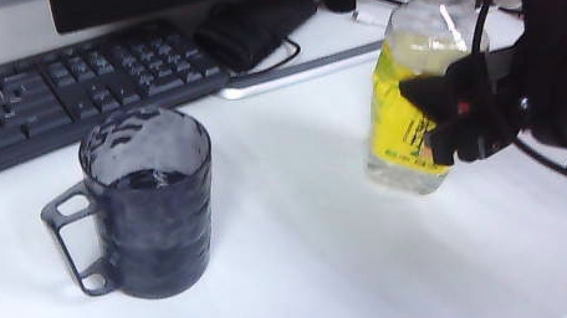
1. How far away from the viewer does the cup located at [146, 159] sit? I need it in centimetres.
38.1
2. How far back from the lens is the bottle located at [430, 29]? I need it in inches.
14.1
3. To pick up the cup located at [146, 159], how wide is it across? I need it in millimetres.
89
